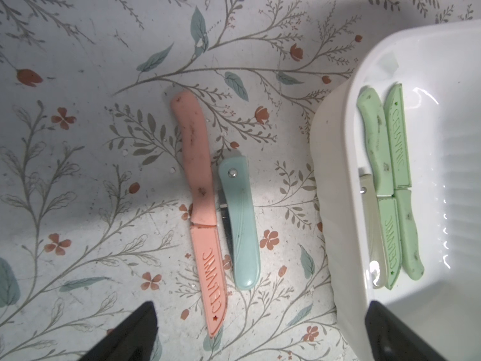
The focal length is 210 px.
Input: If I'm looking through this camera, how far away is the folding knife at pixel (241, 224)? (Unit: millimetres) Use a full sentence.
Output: From the viewpoint of this photo, the folding knife at pixel (241, 224) is 158 mm away.
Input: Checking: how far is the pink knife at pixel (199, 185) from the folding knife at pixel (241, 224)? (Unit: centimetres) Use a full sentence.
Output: distance from the pink knife at pixel (199, 185) to the folding knife at pixel (241, 224) is roughly 4.0 cm
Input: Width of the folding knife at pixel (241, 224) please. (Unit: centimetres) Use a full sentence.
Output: In reality, the folding knife at pixel (241, 224) is 2.5 cm wide.
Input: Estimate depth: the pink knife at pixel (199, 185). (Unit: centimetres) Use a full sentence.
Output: The depth of the pink knife at pixel (199, 185) is 14.8 cm.
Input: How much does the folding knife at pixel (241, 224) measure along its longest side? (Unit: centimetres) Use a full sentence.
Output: The real-world length of the folding knife at pixel (241, 224) comes to approximately 9.6 cm.
